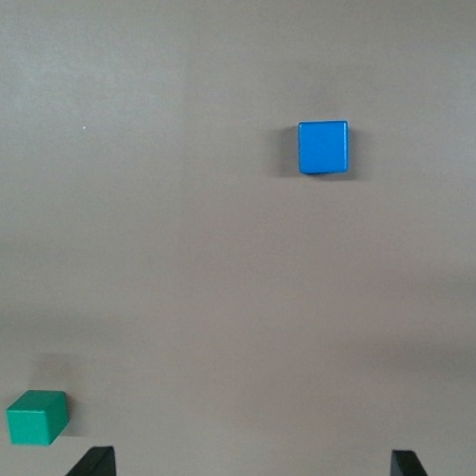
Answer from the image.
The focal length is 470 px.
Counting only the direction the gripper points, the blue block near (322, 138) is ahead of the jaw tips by 32cm.
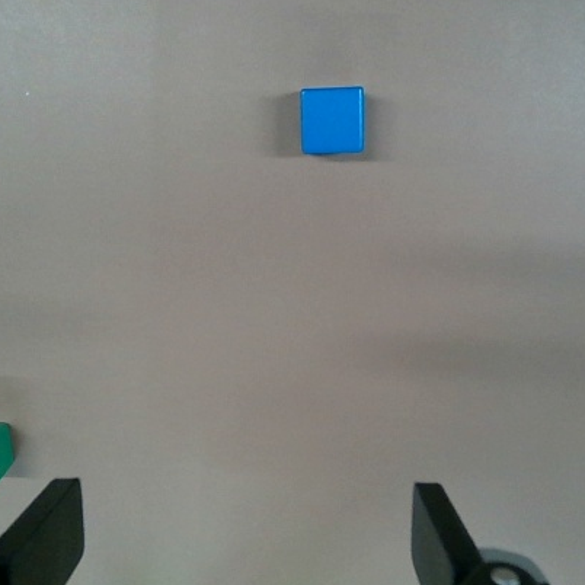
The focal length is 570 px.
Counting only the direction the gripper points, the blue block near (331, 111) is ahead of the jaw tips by 29cm.
